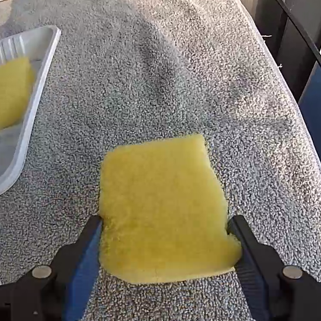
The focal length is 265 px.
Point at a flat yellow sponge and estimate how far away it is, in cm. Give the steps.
Location: (166, 208)
Endpoints: (103, 221), (227, 201)
Size in pixels = sqrt((227 - 103)^2 + (221 - 201)^2) = 126 px
Physical size ≈ 5.4 cm
Depth = focal length * physical size / size in pixels = 265 * 5.4 / 126 = 11.4 cm
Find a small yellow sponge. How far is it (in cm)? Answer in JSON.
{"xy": [6, 101], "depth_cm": 19.6}
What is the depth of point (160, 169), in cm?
12.2
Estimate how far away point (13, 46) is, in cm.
24.4
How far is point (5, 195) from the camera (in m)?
0.170
